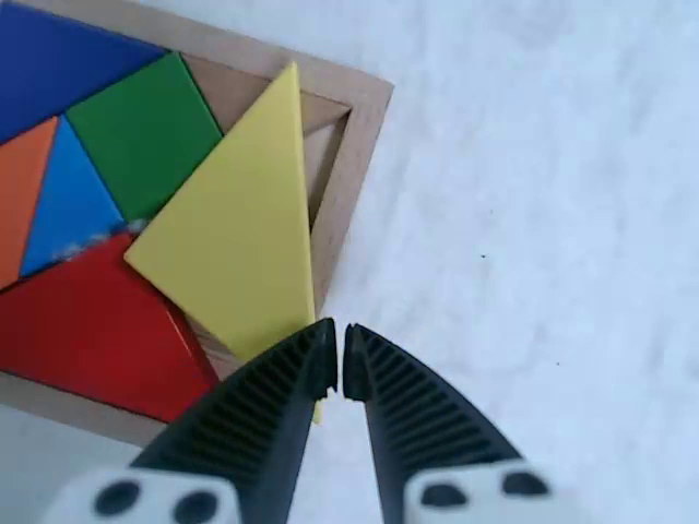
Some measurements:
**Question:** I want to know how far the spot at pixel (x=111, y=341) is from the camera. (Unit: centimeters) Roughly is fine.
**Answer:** 14cm

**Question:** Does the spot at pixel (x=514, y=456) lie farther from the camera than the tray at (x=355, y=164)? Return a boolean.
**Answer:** false

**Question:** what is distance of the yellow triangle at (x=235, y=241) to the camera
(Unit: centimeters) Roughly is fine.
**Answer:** 14cm

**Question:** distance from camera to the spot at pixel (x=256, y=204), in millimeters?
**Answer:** 136mm

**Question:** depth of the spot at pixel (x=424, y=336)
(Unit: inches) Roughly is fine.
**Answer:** 6in

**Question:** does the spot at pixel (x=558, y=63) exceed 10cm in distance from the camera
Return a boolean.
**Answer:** true

